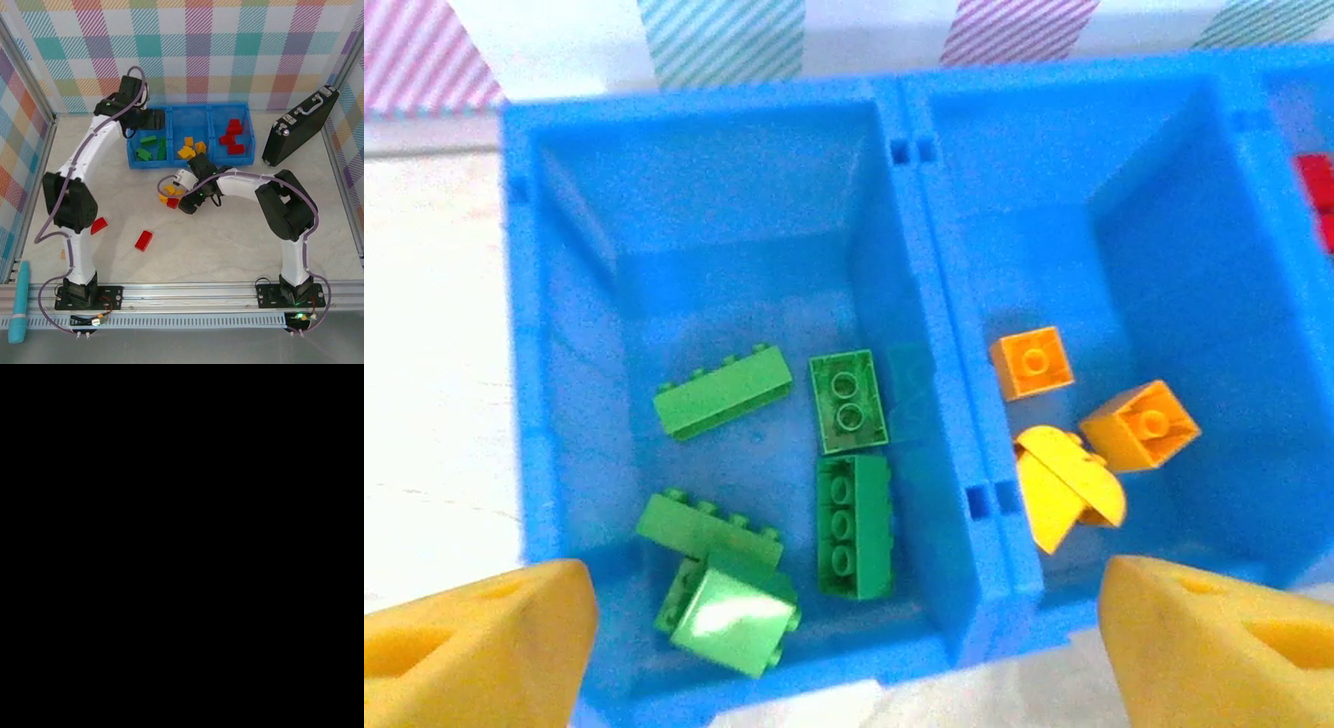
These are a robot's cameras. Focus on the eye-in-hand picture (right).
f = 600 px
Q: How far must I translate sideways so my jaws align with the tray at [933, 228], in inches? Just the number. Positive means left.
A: -1.4
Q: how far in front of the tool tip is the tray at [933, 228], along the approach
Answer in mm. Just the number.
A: 156
